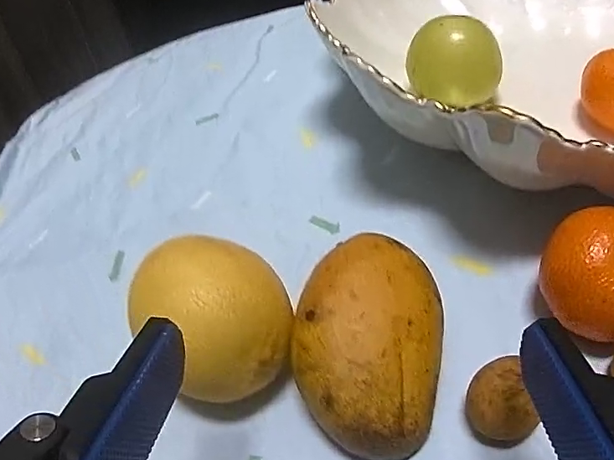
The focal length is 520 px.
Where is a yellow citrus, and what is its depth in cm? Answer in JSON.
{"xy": [212, 317], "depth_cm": 14.1}
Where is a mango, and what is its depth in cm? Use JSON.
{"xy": [368, 345], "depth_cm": 14.4}
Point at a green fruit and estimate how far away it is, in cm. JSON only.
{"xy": [452, 61], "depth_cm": 22.7}
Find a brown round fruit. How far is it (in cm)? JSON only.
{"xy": [500, 400], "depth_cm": 13.6}
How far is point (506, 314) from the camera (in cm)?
17.8
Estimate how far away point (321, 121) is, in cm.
27.9
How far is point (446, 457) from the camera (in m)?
0.14
